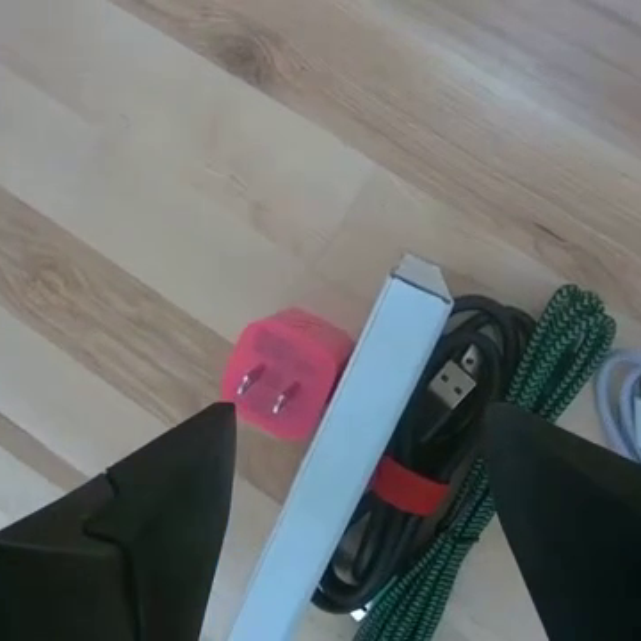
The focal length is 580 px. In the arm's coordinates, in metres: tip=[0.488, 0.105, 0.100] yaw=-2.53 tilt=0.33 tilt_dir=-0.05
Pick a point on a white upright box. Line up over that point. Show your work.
White upright box: pixel (332, 472)
Going straight down, the gripper lands at: (378, 393)
Gap right in the picture ≈ -0.011 m
Gap up in the picture ≈ -0.019 m
Picture right, in the arm's axes = (cos(yaw), sin(yaw)) = (cos(-2.53), sin(-2.53)) = (-0.819, -0.574)
Picture up, in the arm's axes = (-sin(yaw), cos(yaw)) = (0.574, -0.819)
Move = gap right · picture right + gap up · picture up = -0.011 · (-0.819, -0.574) + (-0.019) · (0.574, -0.819) = (-0.002, 0.022) m
Goal = tip + move = (0.488, 0.105) + (-0.002, 0.022) = (0.486, 0.127) m
Distance to move = √((-0.002)² + 0.022²) = 0.022 m
Lined up before moving (within 0.02 m)? 0.022 ≥ 0.02, so no
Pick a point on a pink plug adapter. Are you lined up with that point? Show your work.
Pink plug adapter: pixel (285, 373)
Going straight down, the gripper lands at: (378, 393)
Gap right in the picture ≈ -0.037 m
Gap up in the picture ≈ -0.009 m (measured in the arm's xy plane; from this camera angle, the point appears above the landing spot)
Picture right, in the arm's axes = (cos(yaw), sin(yaw)) = (cos(-2.53), sin(-2.53)) = (-0.819, -0.574)
Picture up, in the arm's axes = (-sin(yaw), cos(yaw)) = (0.574, -0.819)
Move = gap right · picture right + gap up · picture up = -0.037 · (-0.819, -0.574) + (-0.009) · (0.574, -0.819) = (0.025, 0.029) m
Goal = tip + move = (0.488, 0.105) + (0.025, 0.029) = (0.513, 0.134) m
Distance to move = √(0.025² + 0.029²) = 0.038 m
Lined up (within 0.02 m)? 0.038 ≥ 0.02, so no
